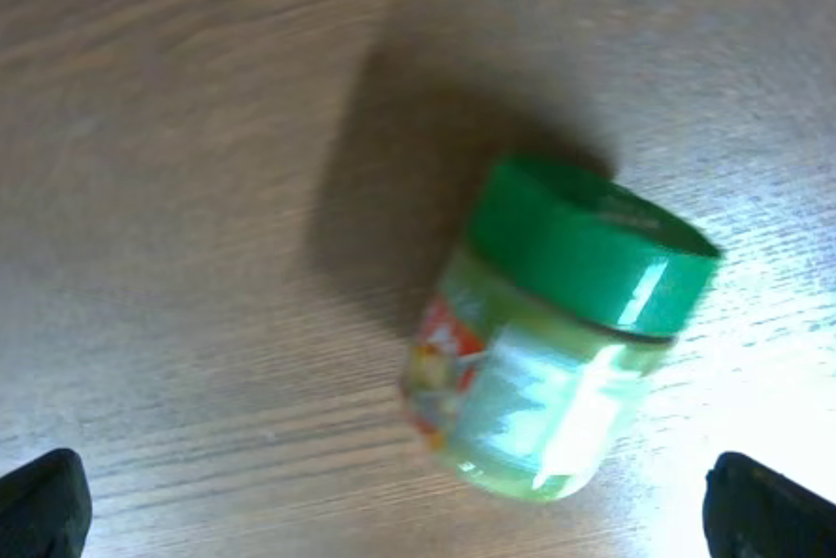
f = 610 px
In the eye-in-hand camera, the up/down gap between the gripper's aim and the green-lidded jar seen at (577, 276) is 0.8 cm up.
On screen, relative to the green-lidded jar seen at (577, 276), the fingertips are lower.
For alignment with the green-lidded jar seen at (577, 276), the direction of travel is right.
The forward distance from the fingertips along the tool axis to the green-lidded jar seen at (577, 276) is 5.8 cm.
